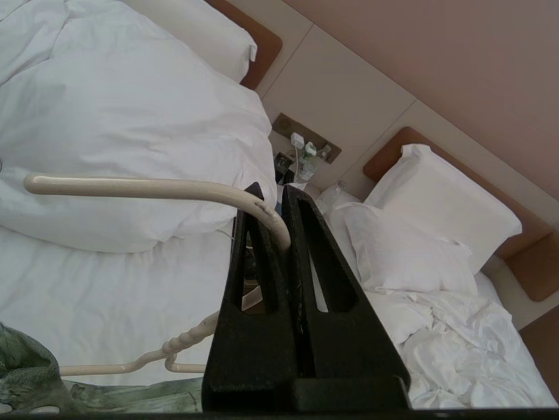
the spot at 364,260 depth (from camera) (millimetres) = 1409
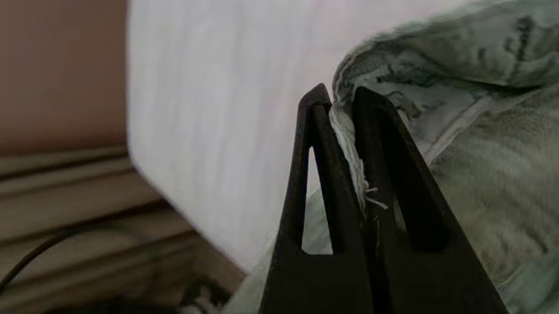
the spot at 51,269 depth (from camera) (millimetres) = 1502
